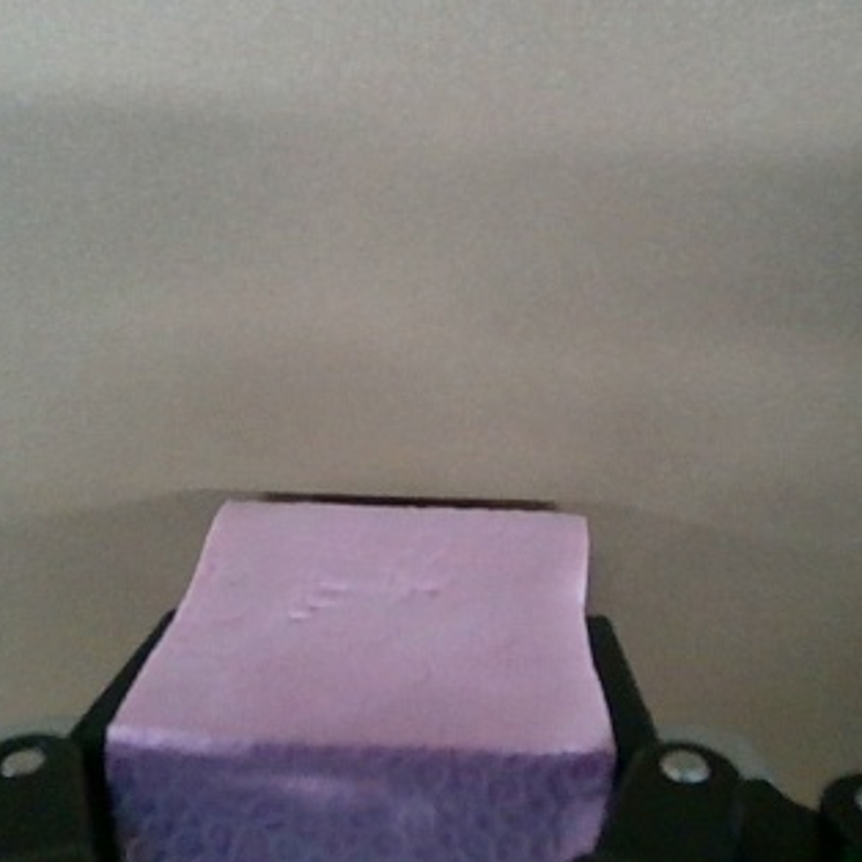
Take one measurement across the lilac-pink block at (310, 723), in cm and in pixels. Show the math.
Real span: about 5.7 cm
Opposite edges: (113, 723), (608, 723)
Span in pixels = 608 - 113 = 495 px
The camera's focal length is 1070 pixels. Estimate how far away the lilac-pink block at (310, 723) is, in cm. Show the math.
Distance from the camera = focal length * real span / span in pixels = 1070 * 5.7 / 495 = 12.3 cm
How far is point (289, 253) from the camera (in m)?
0.169
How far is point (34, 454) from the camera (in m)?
0.178
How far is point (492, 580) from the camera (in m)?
0.149
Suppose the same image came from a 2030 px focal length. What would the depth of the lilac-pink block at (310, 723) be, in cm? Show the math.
Distance from the camera = focal length * real span / span in pixels = 2030 * 5.7 / 495 = 23.4 cm
